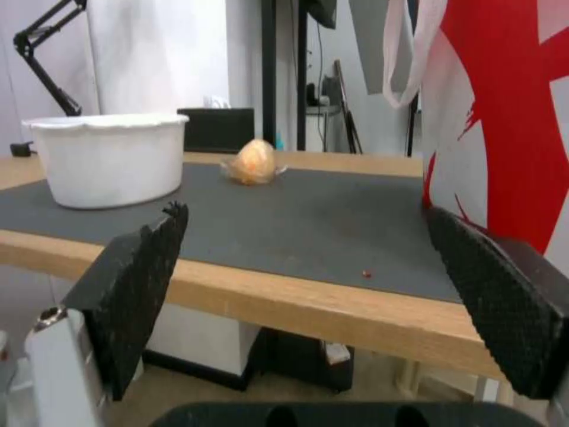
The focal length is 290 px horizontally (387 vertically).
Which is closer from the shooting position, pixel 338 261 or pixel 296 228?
pixel 338 261

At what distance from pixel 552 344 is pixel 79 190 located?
0.513m

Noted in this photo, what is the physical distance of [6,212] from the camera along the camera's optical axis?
44.7 centimetres

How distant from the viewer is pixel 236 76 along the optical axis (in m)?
1.003

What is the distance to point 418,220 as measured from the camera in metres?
0.404

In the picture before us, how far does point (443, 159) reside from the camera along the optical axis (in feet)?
0.984

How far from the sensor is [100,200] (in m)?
0.426

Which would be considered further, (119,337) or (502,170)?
(502,170)

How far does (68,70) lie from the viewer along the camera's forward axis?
1.048m

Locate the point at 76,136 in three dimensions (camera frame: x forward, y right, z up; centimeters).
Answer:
(38.6, -28.4, 7.7)

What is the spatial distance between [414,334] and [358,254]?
0.334 feet

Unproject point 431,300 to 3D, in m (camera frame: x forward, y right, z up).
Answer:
(0.255, 0.129, -0.060)

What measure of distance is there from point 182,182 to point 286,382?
0.896 meters

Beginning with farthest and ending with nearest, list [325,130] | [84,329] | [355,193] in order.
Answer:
1. [325,130]
2. [355,193]
3. [84,329]

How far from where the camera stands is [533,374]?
0.073 meters

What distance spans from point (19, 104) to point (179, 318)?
0.912 metres

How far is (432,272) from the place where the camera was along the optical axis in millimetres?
292

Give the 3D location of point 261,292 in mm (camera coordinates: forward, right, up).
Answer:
(273, -23, -57)

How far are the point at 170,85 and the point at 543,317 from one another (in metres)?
1.098

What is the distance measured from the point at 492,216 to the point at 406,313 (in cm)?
9.8

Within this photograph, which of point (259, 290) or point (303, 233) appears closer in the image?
point (259, 290)

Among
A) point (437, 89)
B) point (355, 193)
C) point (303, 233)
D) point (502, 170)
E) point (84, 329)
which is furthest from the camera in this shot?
point (355, 193)

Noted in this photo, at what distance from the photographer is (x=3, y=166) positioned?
2.365 ft
